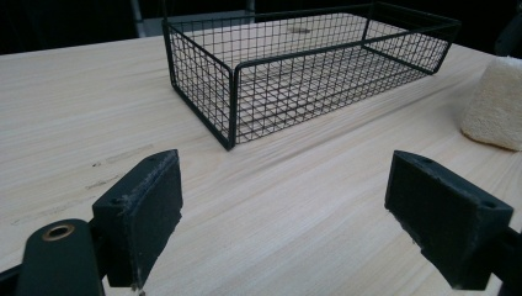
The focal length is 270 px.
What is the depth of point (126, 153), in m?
0.242
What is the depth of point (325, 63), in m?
0.427
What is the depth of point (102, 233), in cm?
6.4
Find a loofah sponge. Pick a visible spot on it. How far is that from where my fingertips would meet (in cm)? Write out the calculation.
Where the fingertips would meet: pixel (283, 165), depth: about 11.4 cm
Loofah sponge: pixel (491, 120), depth: about 27.1 cm
Ahead = object depth - fingertip depth = 27.1 - 11.4 = 15.7 cm
Right of the fingertips: about 22.6 cm
Down from the fingertips: about -3.6 cm
Distance = sqrt(ahead^2 + right^2 + down^2) = sqrt(15.7^2 + 22.6^2 + (-3.6)^2) = 27.8 cm
